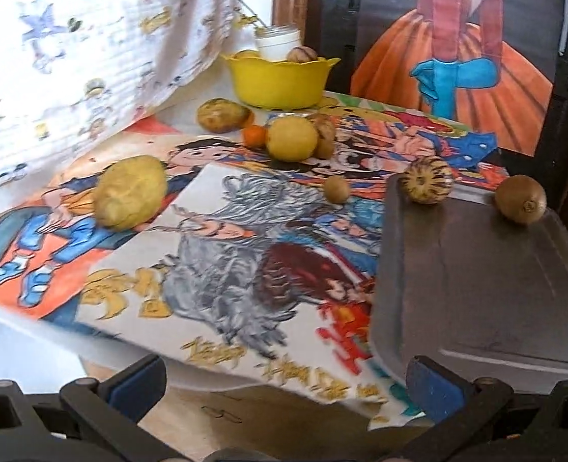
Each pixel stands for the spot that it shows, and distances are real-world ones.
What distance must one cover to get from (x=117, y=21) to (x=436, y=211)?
15.24 inches

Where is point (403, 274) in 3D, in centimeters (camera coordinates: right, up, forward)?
(8.6, -3.0, 26.0)

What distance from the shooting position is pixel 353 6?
2.876 ft

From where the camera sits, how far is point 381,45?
36.07 inches

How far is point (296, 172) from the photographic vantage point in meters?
0.409

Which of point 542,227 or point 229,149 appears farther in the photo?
point 229,149

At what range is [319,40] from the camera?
945mm

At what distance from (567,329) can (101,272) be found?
0.328 m

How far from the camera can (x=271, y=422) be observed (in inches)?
14.83

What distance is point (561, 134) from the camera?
0.898 m

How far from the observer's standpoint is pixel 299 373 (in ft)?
0.535

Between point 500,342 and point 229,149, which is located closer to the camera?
point 500,342

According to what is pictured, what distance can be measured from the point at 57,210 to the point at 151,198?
0.104 metres

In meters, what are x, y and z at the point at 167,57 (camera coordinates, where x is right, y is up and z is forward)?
(-0.162, 0.247, 0.475)

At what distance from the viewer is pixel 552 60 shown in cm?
80.5

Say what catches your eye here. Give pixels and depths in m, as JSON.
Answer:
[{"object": "yellow bowl", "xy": [278, 79], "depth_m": 0.609}, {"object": "smooth yellow round fruit", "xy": [292, 139], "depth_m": 0.417}, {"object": "small brown fruit", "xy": [337, 189], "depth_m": 0.341}, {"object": "speckled fruit", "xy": [222, 115], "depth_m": 0.509}, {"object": "striped round fruit", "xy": [427, 179], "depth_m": 0.345}, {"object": "large yellow-green fruit", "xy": [131, 191], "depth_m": 0.267}]

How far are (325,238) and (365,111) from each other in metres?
0.519

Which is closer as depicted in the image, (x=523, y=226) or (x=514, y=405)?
(x=514, y=405)
